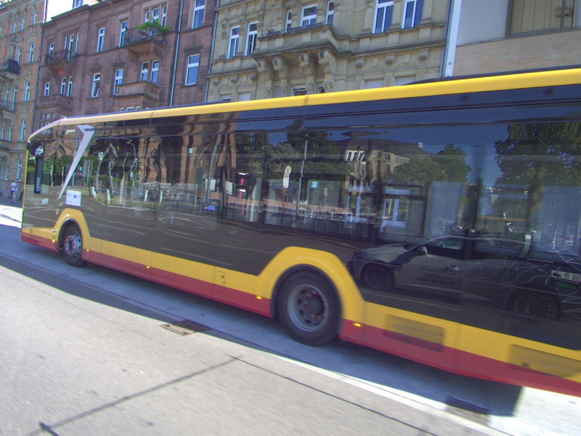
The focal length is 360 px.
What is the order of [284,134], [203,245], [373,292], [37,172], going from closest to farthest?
[373,292] < [284,134] < [203,245] < [37,172]

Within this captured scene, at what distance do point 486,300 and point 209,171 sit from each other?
604cm

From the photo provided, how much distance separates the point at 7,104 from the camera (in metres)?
37.1

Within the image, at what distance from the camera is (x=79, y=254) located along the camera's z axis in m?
7.72

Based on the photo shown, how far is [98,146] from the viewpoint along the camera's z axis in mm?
7413

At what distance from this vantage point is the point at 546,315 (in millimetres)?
3182

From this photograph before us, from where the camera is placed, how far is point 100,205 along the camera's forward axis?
24.3ft

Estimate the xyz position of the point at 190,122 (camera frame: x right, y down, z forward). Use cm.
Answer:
(-164, -151, 597)

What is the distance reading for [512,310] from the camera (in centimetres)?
336

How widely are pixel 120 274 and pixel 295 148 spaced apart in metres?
5.04

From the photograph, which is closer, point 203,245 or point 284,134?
point 284,134

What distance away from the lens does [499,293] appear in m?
3.39

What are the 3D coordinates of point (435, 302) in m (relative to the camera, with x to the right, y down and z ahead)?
(1.51, 0.85, 3.69)

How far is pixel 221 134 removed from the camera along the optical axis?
5.47 m

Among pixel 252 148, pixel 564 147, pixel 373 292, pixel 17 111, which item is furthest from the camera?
pixel 17 111

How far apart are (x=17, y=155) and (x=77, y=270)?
35.5 metres

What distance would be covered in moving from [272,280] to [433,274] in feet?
6.87

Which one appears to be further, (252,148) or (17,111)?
(17,111)

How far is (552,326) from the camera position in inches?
125

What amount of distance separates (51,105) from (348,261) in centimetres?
3305

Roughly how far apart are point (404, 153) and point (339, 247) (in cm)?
129

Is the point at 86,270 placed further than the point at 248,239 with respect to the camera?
Yes

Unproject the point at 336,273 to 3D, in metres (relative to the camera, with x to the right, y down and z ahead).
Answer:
(0.57, 0.66, 4.39)
